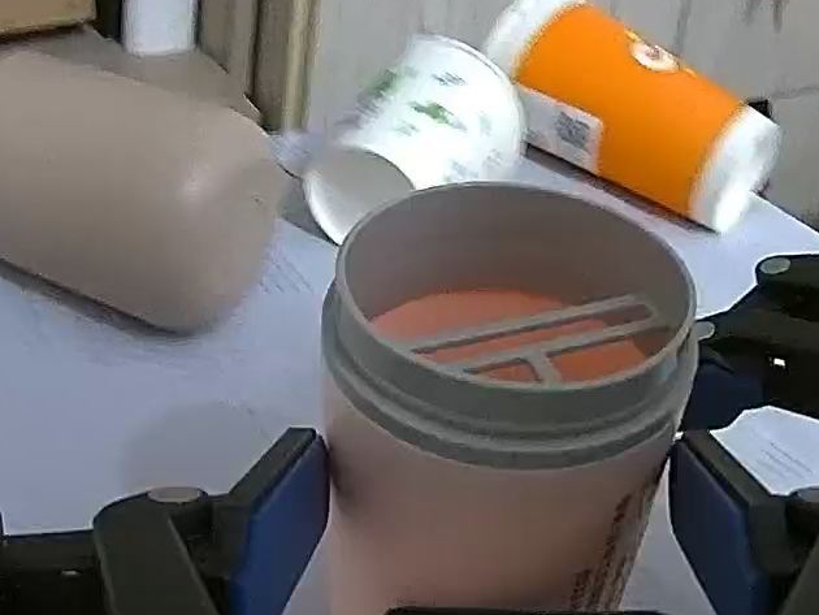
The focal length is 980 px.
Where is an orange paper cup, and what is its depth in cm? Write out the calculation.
Location: (611, 103)
Edge pixels: (586, 169), (665, 51)
Apparent size = √((665 - 586)² + (169 - 51)²) = 142 px
Actual size ≈ 6.8 cm
Distance = focal length × actual size / apparent size = 980 × 6.8 / 142 = 46.9 cm
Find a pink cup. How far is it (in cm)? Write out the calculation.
Location: (503, 338)
Edge pixels: (330, 449), (668, 449)
Apparent size = 668 - 330 = 338 px
Actual size ≈ 5.2 cm
Distance = focal length × actual size / apparent size = 980 × 5.2 / 338 = 15.1 cm
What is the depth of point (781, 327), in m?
0.190
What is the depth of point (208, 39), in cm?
74.7
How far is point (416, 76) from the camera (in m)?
0.388
